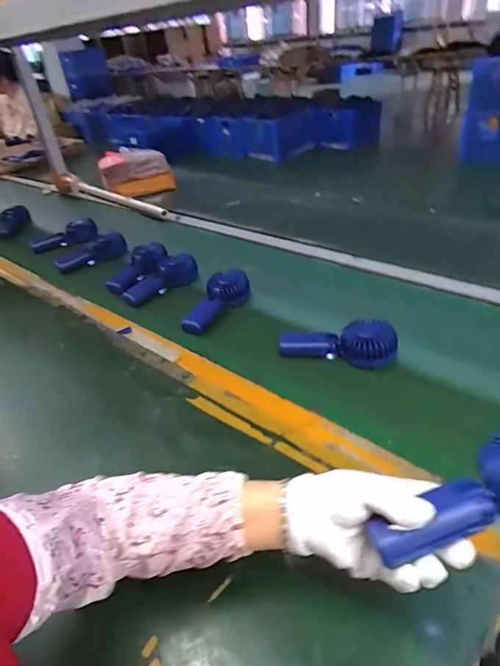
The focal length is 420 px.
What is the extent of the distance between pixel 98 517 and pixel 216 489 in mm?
103

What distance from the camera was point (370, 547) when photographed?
0.36m

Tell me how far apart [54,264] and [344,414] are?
29.54 inches

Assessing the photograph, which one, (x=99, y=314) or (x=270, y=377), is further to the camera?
(x=99, y=314)

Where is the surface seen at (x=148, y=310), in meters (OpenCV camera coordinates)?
(-0.204, -0.045, 0.846)

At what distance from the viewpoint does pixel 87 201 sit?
1417 millimetres

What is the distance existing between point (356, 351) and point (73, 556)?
47.0 centimetres

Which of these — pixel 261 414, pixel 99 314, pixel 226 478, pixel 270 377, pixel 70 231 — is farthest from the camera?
pixel 70 231

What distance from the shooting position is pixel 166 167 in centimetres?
136.6

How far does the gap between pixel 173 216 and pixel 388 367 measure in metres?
0.80

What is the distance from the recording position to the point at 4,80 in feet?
5.79

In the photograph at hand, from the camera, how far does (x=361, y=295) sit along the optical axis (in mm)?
800

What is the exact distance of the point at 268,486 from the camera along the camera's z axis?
0.39 m

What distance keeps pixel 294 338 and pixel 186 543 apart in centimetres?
39.2

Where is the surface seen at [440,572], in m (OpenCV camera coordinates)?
(0.140, 0.176, 0.311)

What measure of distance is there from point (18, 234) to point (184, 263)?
0.51m

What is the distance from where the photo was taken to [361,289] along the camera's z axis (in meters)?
0.81

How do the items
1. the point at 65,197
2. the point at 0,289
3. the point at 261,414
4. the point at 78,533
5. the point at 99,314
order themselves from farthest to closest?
1. the point at 65,197
2. the point at 0,289
3. the point at 99,314
4. the point at 261,414
5. the point at 78,533

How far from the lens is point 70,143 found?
1.83 meters

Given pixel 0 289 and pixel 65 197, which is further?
pixel 65 197

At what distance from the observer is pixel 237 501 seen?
0.38 meters

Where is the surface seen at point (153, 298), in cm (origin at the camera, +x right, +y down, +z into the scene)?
(-20.2, -7.2, 88.5)

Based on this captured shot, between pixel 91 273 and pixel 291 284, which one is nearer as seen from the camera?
pixel 291 284
